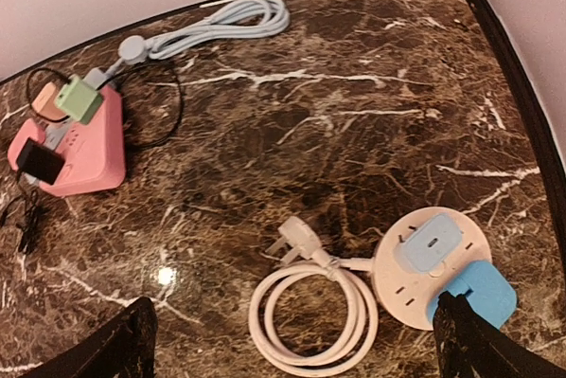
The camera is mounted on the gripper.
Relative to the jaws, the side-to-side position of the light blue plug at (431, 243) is 3.6 inches to the right.
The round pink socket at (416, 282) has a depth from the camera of 8.9 inches.
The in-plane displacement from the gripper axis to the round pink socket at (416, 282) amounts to 3.7 inches to the right and 3.9 inches down.
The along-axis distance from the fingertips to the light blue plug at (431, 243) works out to 3.6 inches.
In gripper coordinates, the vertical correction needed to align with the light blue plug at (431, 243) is 2.0 inches down.
